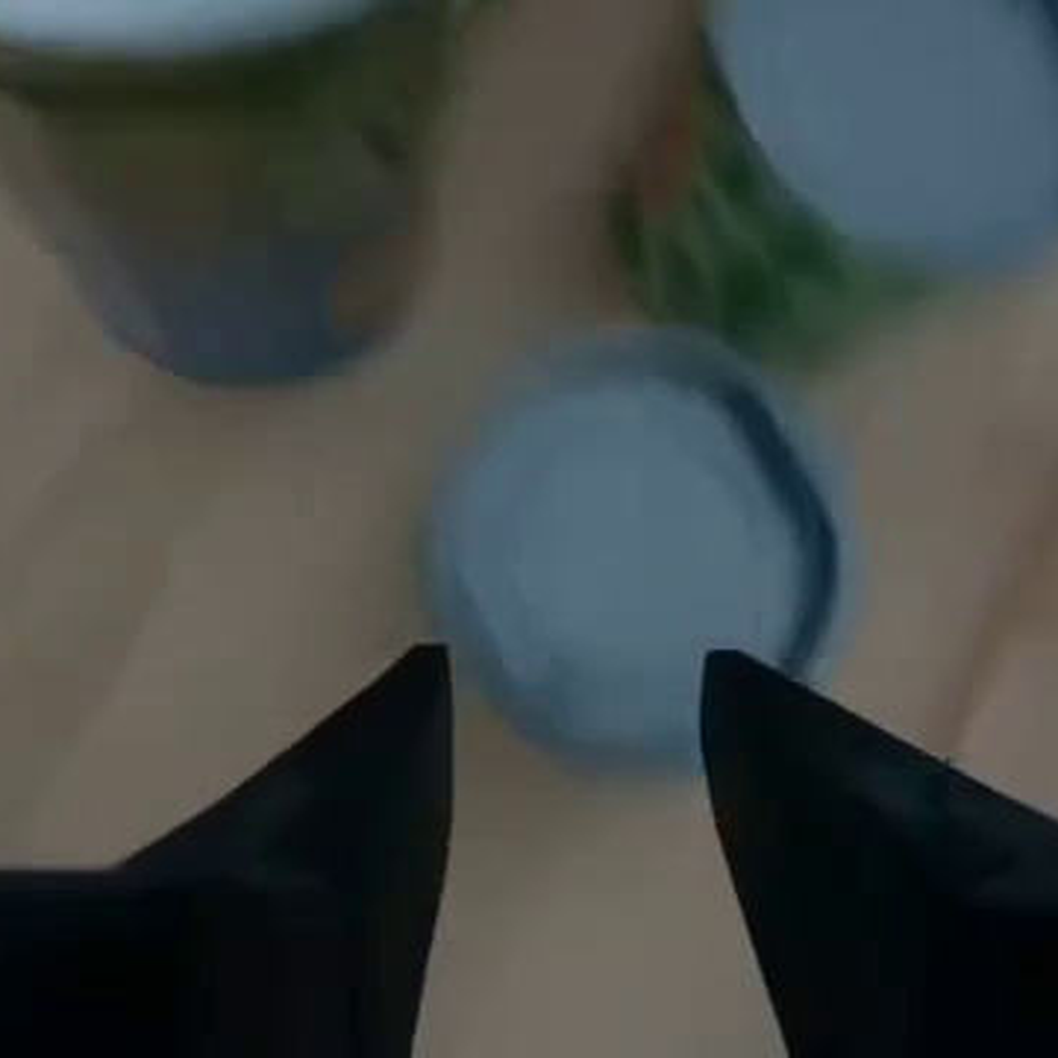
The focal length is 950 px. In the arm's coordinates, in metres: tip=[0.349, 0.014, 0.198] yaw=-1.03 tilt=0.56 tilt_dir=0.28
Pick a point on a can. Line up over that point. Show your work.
Can: pixel (198, 142)
Going straight down, the gripper lands at: (515, 709)
Gap right in the picture ≈ -0.043 m
Gap up in the picture ≈ 0.047 m
Picture right, in the arm's axes = (cos(yaw), sin(yaw)) = (cos(-1.03), sin(-1.03)) = (0.515, -0.857)
Picture up, in the arm's axes = (-sin(yaw), cos(yaw)) = (0.857, 0.515)
Move = gap right · picture right + gap up · picture up = -0.043 · (0.515, -0.857) + 0.047 · (0.857, 0.515) = (0.018, 0.061) m
Target = tip + move = (0.349, 0.014) + (0.018, 0.061) = (0.367, 0.075) m
Length of the move = √(0.018² + 0.061²) = 0.064 m
Already lined up (within 0.02 m)? 0.064 ≥ 0.02, so no
